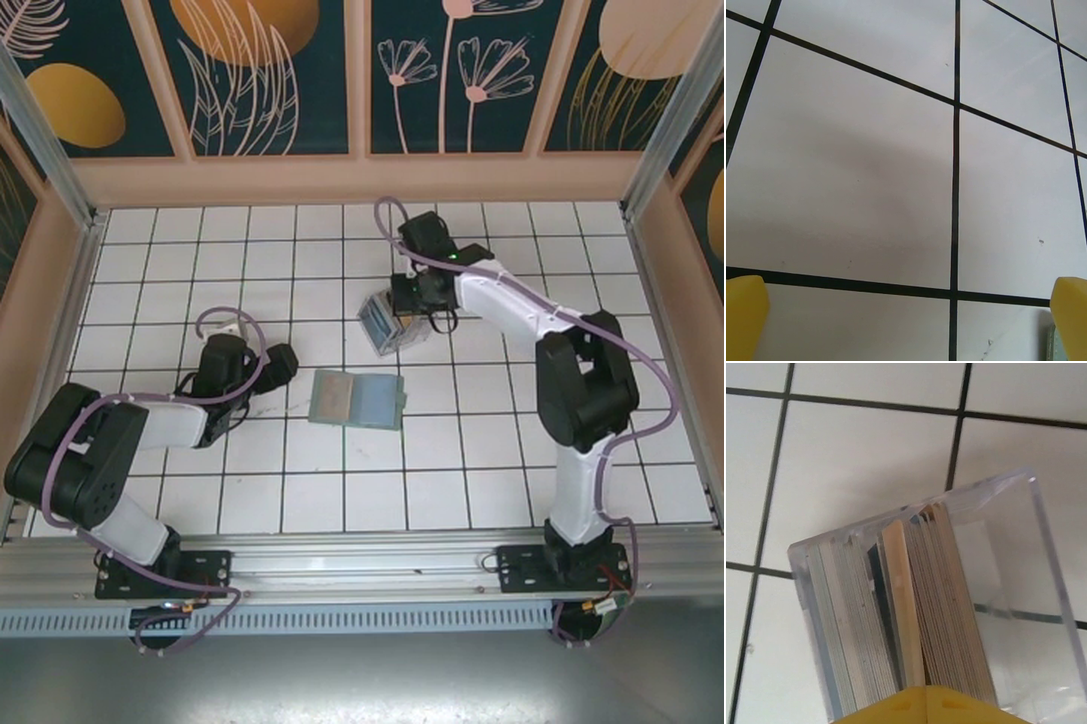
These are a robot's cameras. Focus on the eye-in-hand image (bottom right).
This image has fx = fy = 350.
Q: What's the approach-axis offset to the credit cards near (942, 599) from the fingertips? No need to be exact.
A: around 3 cm
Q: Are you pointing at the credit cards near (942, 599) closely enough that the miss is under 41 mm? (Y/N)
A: Y
